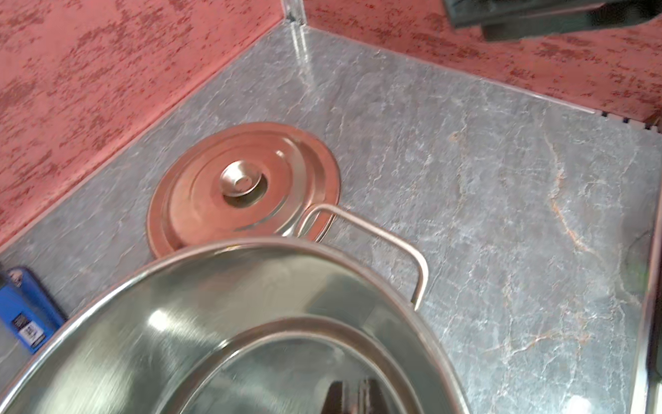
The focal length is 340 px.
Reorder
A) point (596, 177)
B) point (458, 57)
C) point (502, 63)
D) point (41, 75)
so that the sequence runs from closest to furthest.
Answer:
point (596, 177) < point (41, 75) < point (502, 63) < point (458, 57)

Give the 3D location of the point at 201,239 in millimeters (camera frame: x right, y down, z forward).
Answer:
(-159, 37, 434)

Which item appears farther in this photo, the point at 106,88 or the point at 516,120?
the point at 106,88

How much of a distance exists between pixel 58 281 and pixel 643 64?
0.856 metres

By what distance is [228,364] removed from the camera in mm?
359

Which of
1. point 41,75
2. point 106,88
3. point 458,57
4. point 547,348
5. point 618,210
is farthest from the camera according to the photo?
point 458,57

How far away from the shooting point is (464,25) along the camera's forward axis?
5.21 inches

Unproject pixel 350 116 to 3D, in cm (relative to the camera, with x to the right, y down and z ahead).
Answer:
(3.2, -13.9, 54.8)

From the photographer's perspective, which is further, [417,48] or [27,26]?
[417,48]

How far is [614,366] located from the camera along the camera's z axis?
0.309 meters

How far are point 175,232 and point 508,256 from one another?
0.415 m

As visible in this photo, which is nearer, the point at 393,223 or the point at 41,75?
the point at 393,223

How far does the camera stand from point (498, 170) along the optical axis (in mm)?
452

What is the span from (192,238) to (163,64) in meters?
0.332

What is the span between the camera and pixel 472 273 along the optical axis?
0.379m

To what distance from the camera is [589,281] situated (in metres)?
0.355

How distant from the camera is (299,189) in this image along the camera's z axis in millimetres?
460

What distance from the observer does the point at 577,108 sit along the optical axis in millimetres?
500

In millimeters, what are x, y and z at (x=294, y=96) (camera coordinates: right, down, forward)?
(-61, -180, 592)

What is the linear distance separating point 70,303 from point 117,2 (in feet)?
1.292

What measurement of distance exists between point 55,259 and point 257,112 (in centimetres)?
33.5

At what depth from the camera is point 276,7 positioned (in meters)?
0.759

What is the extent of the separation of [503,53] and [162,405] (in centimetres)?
68.3
